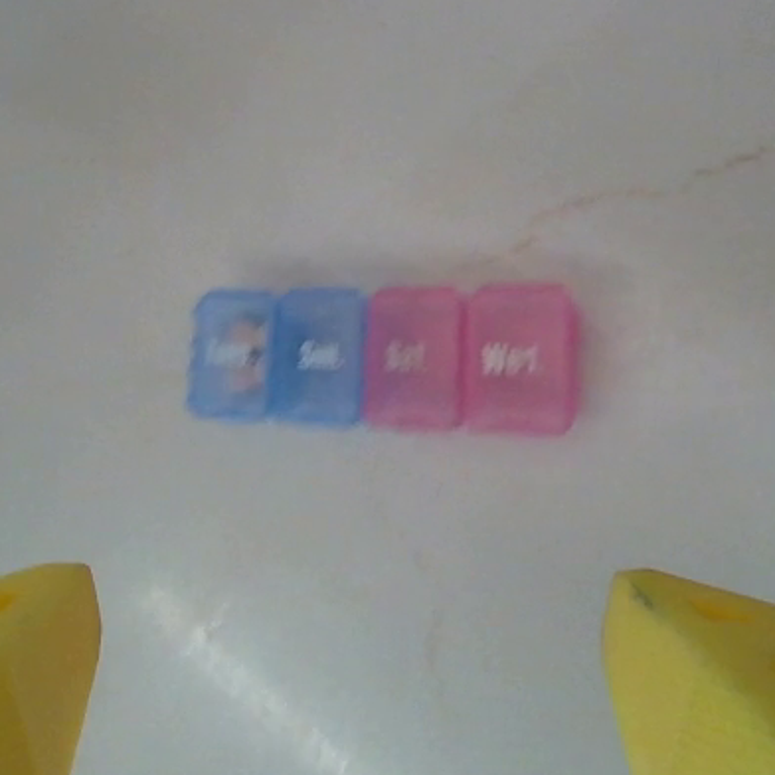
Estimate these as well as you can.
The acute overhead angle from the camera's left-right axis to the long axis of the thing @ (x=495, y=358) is 3 degrees.
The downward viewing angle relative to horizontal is 71 degrees.
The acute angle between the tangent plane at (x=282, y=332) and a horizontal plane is 4 degrees.
